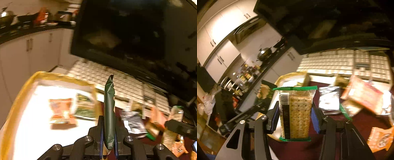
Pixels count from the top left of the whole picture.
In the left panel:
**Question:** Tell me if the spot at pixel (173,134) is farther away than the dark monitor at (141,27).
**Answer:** no

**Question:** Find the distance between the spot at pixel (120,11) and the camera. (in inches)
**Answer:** 11.4 inches

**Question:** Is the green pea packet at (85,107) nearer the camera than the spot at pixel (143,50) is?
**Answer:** yes

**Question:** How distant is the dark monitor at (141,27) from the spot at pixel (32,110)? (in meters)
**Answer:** 0.424 meters

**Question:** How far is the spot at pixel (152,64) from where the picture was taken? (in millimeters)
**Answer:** 376 millimeters

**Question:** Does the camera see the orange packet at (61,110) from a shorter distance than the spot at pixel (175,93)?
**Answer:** yes

